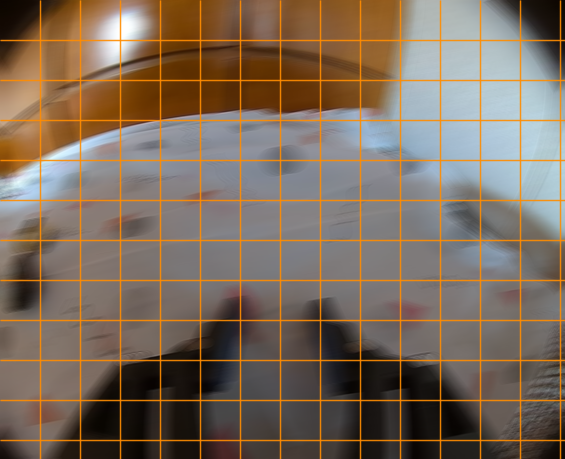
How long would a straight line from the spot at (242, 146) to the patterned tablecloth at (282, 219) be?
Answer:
9.6 centimetres
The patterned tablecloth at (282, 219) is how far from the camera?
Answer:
18.2 centimetres
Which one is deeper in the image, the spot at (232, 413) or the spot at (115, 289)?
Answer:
The spot at (115, 289)
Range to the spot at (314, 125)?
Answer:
33.9 centimetres
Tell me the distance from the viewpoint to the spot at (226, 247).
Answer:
15.4 centimetres
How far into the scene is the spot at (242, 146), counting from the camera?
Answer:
21.0 centimetres
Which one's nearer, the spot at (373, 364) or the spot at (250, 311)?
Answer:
The spot at (373, 364)
